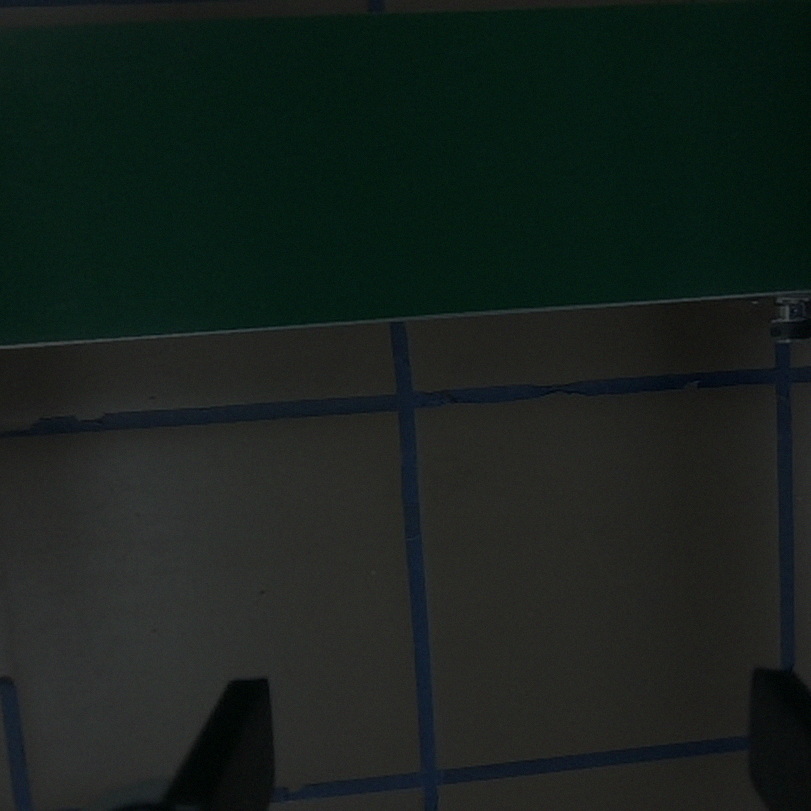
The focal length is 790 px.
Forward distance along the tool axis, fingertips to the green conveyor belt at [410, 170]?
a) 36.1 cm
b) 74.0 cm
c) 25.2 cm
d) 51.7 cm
c
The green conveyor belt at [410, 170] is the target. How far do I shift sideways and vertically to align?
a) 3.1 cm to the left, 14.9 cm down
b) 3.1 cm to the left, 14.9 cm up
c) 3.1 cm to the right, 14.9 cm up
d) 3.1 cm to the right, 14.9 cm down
b
